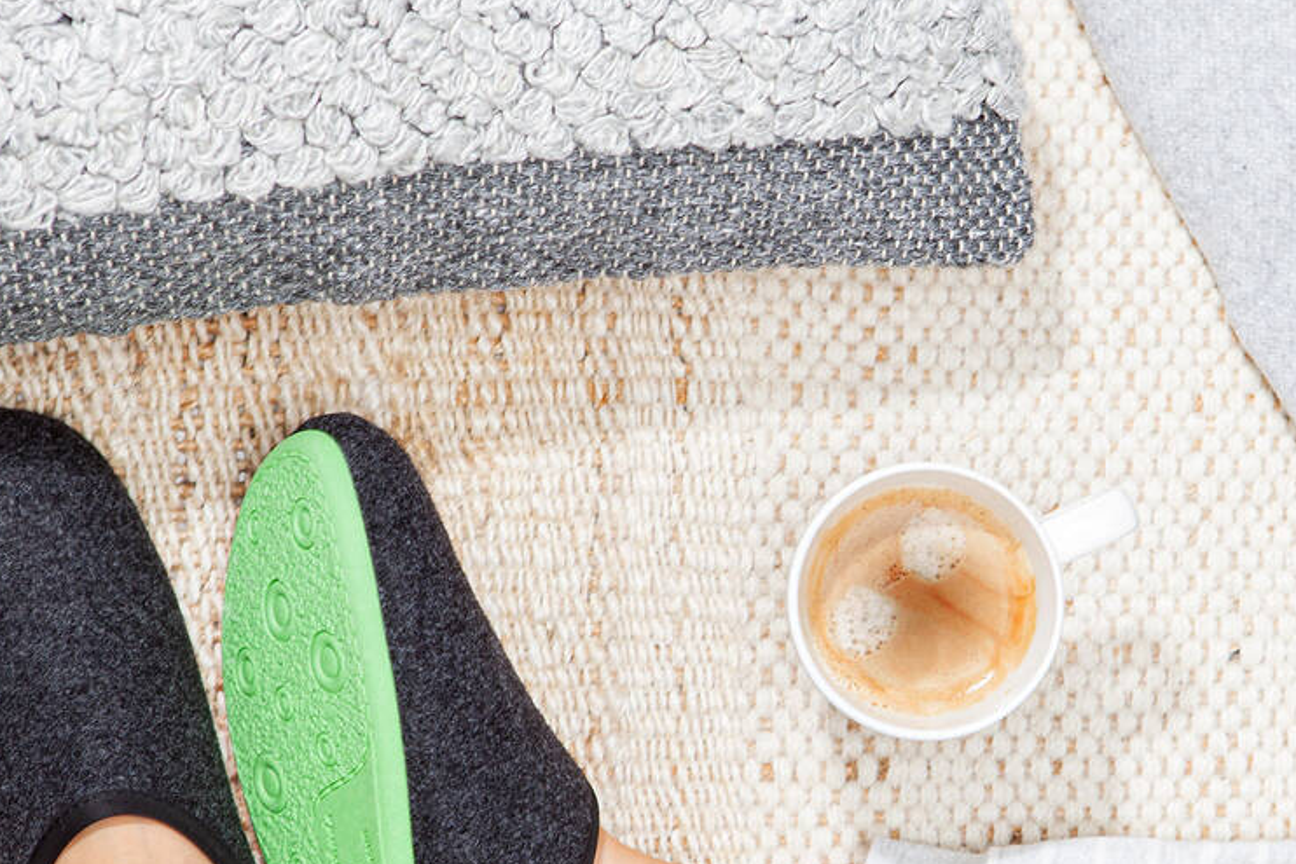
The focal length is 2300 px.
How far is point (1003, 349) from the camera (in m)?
0.773
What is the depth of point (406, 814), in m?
0.725
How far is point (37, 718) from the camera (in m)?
0.766
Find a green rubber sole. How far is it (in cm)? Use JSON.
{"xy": [348, 836], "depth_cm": 73.2}
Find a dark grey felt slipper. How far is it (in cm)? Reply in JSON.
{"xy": [404, 828], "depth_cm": 72.4}
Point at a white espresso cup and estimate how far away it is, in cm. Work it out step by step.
Location: (1047, 589)
Opposite edges: (809, 676), (1130, 498)
Span in pixels = sqrt((1130 - 809)**2 + (676 - 498)**2) = 367 px
Actual span ~ 11.4 cm
Depth = focal length * actual span / span in pixels = 2300 * 11.4 / 367 = 71.4 cm
